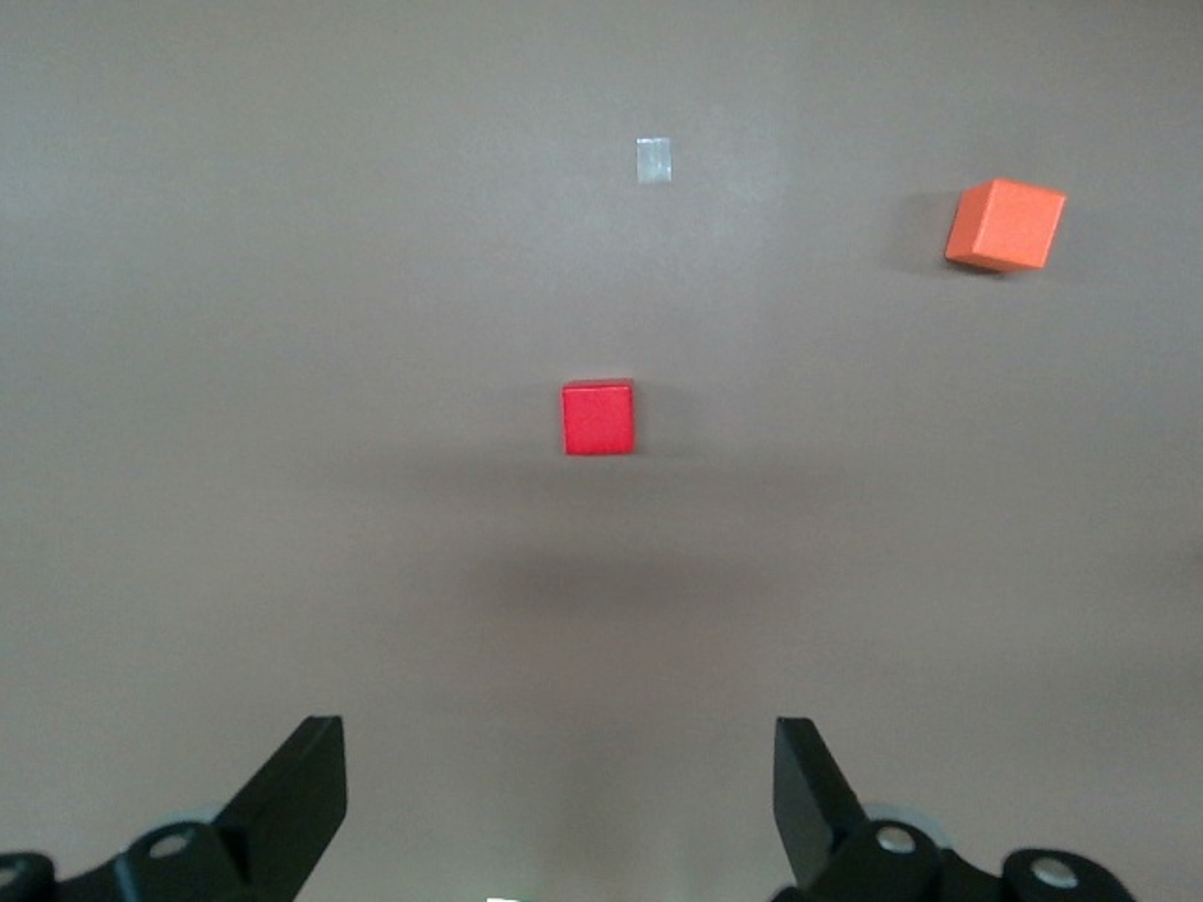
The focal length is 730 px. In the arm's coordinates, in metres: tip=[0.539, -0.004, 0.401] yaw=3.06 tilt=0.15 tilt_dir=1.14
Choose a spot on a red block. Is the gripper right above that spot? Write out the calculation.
Red block: pixel (598, 404)
Going straight down, the gripper lands at: (618, 432)
Offset right in the image ≈ -0.014 m
Offset up in the image ≈ 0.019 m
Image right, in the arm's axes = (cos(yaw), sin(yaw)) = (cos(3.06), sin(3.06)) = (-0.997, 0.082)
Image up, in the arm's axes = (-sin(yaw), cos(yaw)) = (-0.082, -0.997)
Move = offset right × image right + offset up × image up = -0.014 × (-0.997, 0.082) + 0.019 × (-0.082, -0.997) = (0.012, -0.020) m
Goal = tip + move = (0.539, -0.004) + (0.012, -0.020) = (0.551, -0.024) m
Length of the move = √(0.012² + (-0.020)²) = 0.023 m
Lined up (within 0.02 m)? 0.023 ≥ 0.02, so no
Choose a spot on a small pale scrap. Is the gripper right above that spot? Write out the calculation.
Small pale scrap: pixel (653, 151)
Going straight down, the gripper lands at: (618, 432)
Offset right in the image ≈ 0.026 m
Offset up in the image ≈ 0.192 m
Image right, in the arm's axes = (cos(yaw), sin(yaw)) = (cos(3.06), sin(3.06)) = (-0.997, 0.082)
Image up, in the arm's axes = (-sin(yaw), cos(yaw)) = (-0.082, -0.997)
Move = offset right × image right + offset up × image up = 0.026 × (-0.997, 0.082) + 0.192 × (-0.082, -0.997) = (-0.042, -0.189) m
Goal = tip + move = (0.539, -0.004) + (-0.042, -0.189) = (0.497, -0.193) m
Length of the move = √((-0.042)² + (-0.189)²) = 0.194 m
Lined up (within 0.02 m)? 0.194 ≥ 0.02, so no
